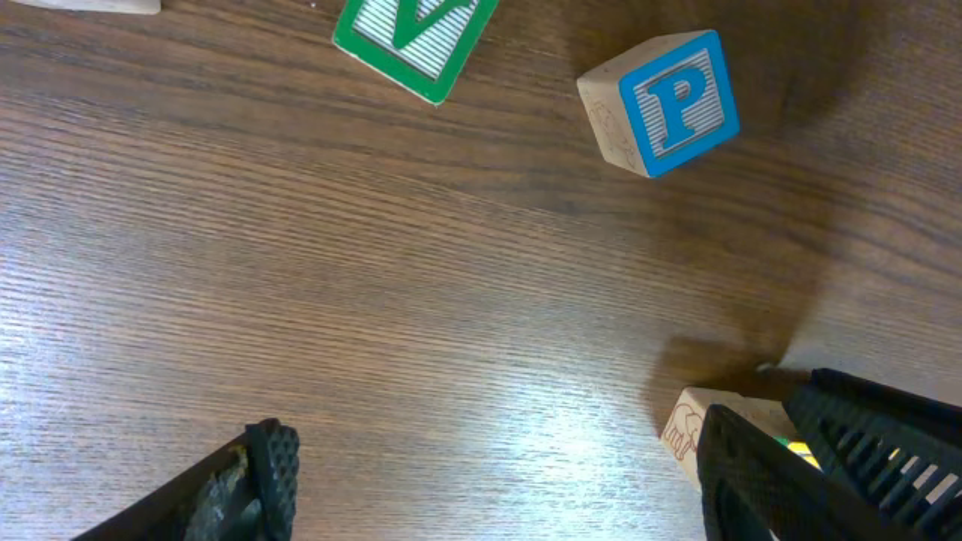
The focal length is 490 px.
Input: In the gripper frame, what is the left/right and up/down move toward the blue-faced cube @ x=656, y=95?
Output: right: 4.7 cm, up: 5.7 cm
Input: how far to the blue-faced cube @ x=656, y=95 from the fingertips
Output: 10.1 cm
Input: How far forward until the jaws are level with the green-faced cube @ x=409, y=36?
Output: 5.7 cm
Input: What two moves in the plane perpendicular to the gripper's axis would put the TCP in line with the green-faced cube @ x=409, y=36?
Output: left: 1.7 cm, up: 7.1 cm
